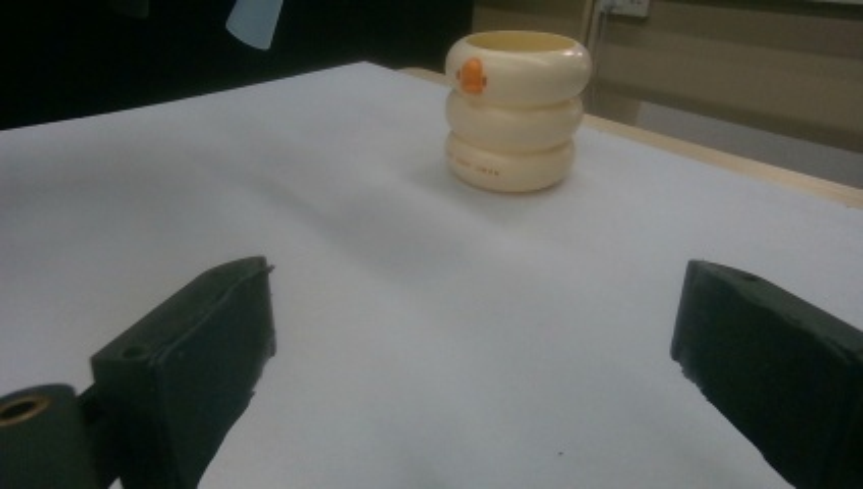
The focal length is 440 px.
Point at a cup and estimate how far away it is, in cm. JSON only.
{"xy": [515, 70], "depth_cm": 27.8}
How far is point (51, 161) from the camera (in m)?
0.368
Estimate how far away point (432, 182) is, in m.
0.345
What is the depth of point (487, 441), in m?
0.172
